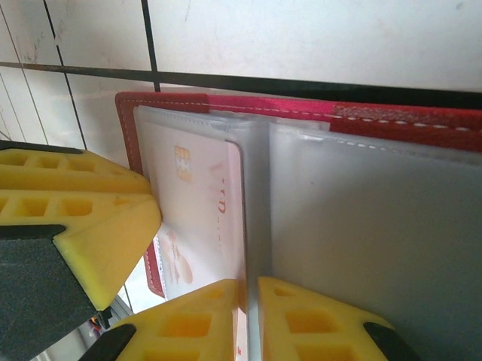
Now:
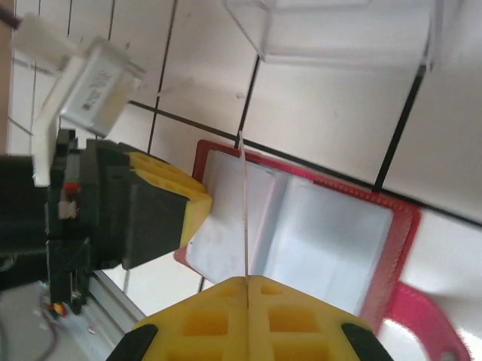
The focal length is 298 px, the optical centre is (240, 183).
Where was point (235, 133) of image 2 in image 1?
[149, 66]
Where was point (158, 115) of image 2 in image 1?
[68, 75]
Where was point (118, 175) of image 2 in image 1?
out of view
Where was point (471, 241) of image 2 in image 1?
out of view
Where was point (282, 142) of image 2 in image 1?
[223, 50]
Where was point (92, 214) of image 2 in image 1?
out of view
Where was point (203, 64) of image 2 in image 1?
out of view
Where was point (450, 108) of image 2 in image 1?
out of view
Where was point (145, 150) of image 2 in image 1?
[79, 133]
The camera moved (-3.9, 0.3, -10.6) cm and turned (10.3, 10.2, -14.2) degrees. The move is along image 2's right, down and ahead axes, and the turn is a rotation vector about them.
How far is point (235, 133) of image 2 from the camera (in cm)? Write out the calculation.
Same point in image 1: (149, 66)
Lens distortion: small
Without the rotation = (149, 66) rotated by (-10.3, -10.2, 14.2) degrees = (121, 94)
Shift in x = 121 - 235 = -114 px
Pixels from centre = 121 - 240 = -119 px
Depth = (focal length * move right - pixels from centre * move ahead) / shift = (298 * (-3.9) - (-119) * (-10.6)) / (-114) = (-1162.2 - 1261.4) / (-114) = -2423.6 / (-114) = 21.3 cm
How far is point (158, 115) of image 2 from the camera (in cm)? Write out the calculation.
Same point in image 1: (68, 75)
Lens distortion: small
Without the rotation = (68, 75) rotated by (-10.3, -10.2, 14.2) degrees = (32, 76)
Shift in x = 32 - 158 = -126 px
Pixels from centre = 32 - 240 = -208 px
Depth = (focal length * move right - pixels from centre * move ahead) / shift = (298 * (-3.9) - (-208) * (-10.6)) / (-126) = (-1162.2 - 2204.8) / (-126) = -3367 / (-126) = 26.7 cm
